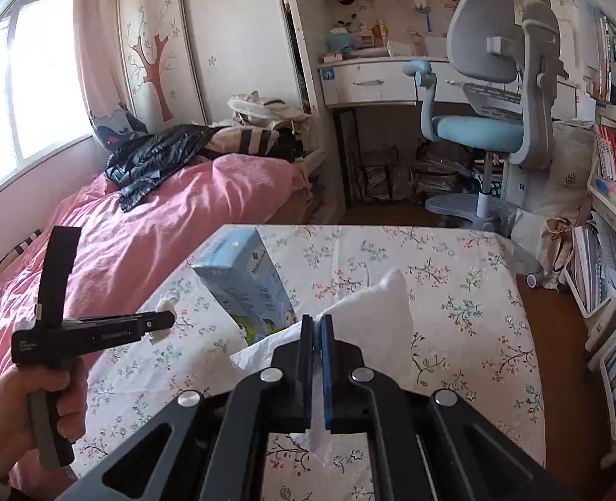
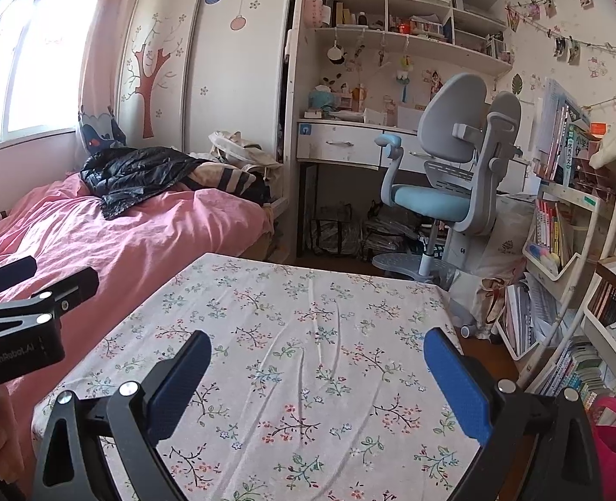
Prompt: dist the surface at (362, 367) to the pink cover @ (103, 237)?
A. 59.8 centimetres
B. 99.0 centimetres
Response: A. 59.8 centimetres

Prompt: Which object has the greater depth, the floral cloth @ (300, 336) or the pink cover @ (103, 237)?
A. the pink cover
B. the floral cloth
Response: A. the pink cover

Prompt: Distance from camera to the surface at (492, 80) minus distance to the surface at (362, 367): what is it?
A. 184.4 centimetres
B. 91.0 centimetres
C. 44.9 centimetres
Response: B. 91.0 centimetres

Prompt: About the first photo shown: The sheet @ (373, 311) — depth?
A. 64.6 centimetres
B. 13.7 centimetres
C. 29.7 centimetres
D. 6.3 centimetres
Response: B. 13.7 centimetres

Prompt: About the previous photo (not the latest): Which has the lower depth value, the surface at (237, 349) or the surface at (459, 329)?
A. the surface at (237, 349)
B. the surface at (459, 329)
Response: B. the surface at (459, 329)

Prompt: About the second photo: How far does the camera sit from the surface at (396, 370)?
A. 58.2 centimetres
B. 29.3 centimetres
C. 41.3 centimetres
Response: B. 29.3 centimetres

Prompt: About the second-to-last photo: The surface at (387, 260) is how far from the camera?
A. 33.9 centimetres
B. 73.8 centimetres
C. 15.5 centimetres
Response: A. 33.9 centimetres

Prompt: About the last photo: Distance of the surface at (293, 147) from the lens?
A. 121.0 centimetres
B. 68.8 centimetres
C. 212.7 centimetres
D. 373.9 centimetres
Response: A. 121.0 centimetres

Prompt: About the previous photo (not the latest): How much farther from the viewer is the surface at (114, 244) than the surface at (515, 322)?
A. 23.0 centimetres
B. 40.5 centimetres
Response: A. 23.0 centimetres

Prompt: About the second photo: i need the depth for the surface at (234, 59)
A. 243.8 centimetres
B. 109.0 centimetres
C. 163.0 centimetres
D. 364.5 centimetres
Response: B. 109.0 centimetres

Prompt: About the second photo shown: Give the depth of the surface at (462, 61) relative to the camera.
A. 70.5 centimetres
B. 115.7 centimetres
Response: B. 115.7 centimetres

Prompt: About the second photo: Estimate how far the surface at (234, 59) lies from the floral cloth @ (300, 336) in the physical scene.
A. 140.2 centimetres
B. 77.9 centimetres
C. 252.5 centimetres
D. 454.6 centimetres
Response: A. 140.2 centimetres

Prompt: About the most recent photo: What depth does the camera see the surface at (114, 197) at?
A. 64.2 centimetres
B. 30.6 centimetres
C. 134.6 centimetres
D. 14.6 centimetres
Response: A. 64.2 centimetres

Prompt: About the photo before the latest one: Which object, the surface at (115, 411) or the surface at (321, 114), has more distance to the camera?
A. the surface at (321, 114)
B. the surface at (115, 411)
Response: A. the surface at (321, 114)

